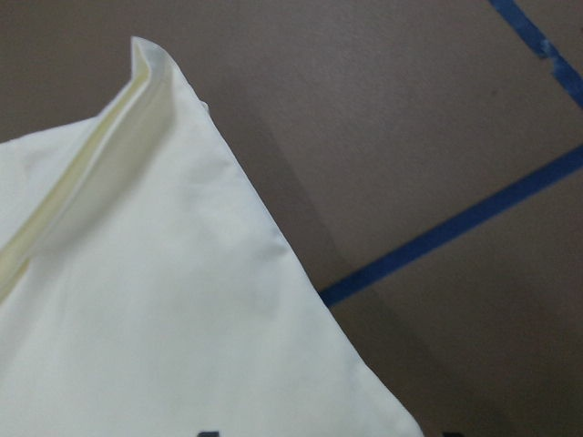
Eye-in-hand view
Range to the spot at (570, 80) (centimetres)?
21.7 centimetres
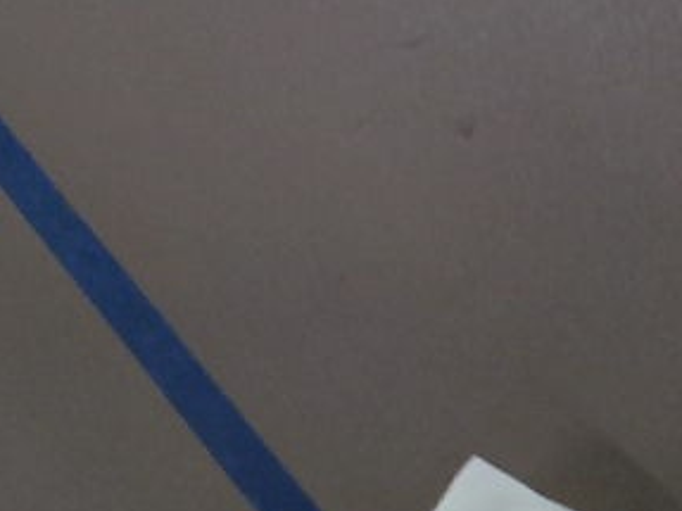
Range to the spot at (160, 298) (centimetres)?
22.6 centimetres
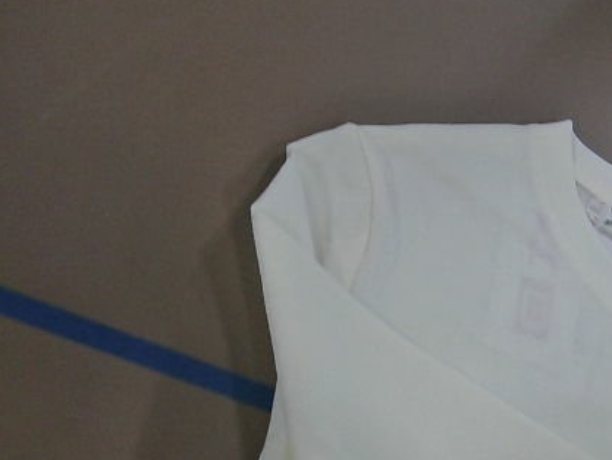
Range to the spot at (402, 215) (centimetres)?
34.0 centimetres
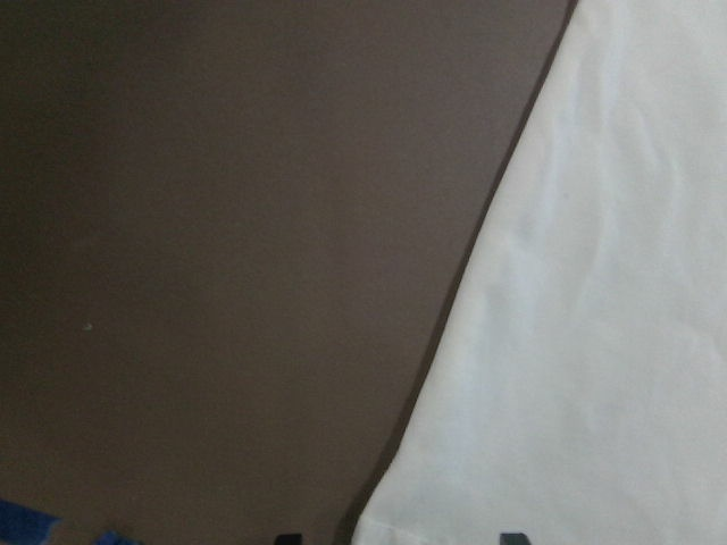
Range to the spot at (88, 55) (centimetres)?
15.7 centimetres
